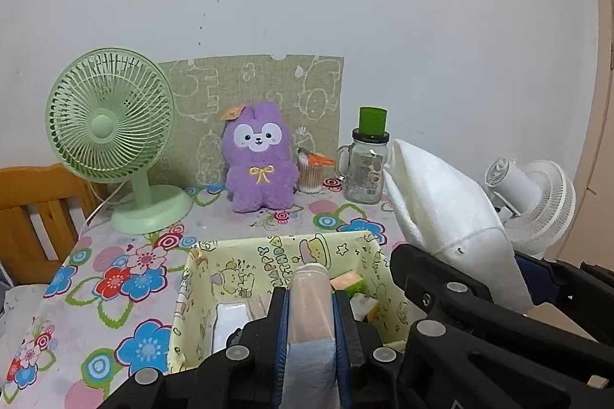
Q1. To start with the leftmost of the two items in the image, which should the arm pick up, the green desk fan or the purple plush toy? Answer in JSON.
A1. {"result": "the green desk fan"}

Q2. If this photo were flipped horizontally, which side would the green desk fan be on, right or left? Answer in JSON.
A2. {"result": "right"}

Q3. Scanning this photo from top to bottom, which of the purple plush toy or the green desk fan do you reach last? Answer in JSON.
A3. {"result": "the purple plush toy"}

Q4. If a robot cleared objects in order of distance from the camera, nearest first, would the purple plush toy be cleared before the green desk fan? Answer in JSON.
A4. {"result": "no"}

